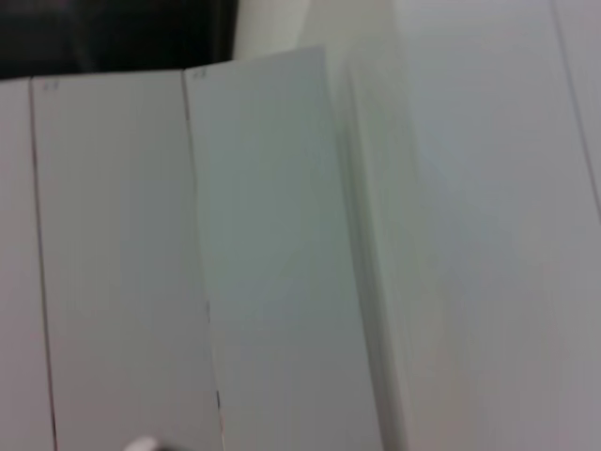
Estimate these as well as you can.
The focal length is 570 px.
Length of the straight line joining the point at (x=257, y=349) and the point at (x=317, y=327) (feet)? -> 0.5 feet
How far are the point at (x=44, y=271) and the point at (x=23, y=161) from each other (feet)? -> 1.0 feet
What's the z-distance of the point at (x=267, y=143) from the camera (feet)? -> 4.8 feet
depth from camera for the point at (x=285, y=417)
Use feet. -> 4.5 feet
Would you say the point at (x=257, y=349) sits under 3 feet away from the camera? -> No
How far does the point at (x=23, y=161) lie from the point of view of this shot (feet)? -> 4.9 feet
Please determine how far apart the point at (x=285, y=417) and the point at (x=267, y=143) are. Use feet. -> 2.2 feet
